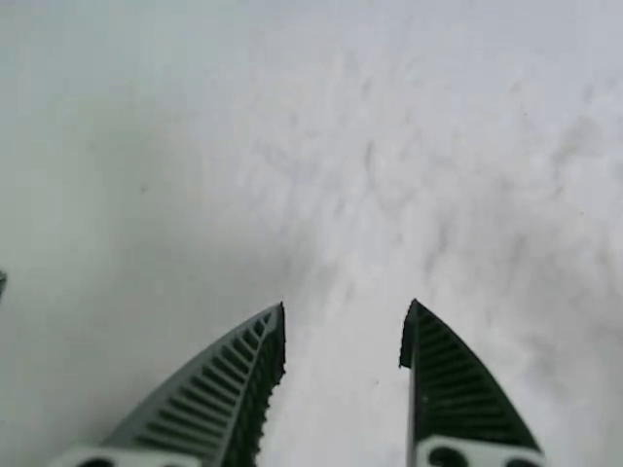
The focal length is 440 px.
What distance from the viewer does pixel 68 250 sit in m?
0.184

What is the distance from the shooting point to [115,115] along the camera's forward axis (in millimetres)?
195

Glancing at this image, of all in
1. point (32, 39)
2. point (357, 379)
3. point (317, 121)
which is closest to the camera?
point (357, 379)

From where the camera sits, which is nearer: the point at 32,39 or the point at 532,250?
the point at 532,250

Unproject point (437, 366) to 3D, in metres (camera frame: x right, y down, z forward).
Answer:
(0.029, 0.030, 0.097)

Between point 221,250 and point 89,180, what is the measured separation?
6.6 centimetres

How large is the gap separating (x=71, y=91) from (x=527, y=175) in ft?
0.646

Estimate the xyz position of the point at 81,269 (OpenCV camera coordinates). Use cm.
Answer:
(-9.0, 1.7, 18.2)

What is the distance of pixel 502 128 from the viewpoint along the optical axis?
17.8 centimetres

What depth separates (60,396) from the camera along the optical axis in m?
0.171

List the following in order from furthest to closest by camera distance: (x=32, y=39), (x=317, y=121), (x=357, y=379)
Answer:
(x=32, y=39) > (x=317, y=121) > (x=357, y=379)

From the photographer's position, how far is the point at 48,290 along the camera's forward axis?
0.594ft

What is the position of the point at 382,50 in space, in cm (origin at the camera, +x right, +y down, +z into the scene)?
(3.4, -7.6, 19.0)

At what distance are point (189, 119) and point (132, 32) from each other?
0.170ft

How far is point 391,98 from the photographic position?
0.185 meters

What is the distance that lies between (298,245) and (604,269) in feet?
0.376

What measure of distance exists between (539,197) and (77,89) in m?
0.200

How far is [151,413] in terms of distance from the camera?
8.4 cm

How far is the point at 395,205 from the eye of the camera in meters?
0.176

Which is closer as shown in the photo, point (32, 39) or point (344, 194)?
point (344, 194)

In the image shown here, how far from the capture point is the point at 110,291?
0.586ft

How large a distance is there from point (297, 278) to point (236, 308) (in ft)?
0.088
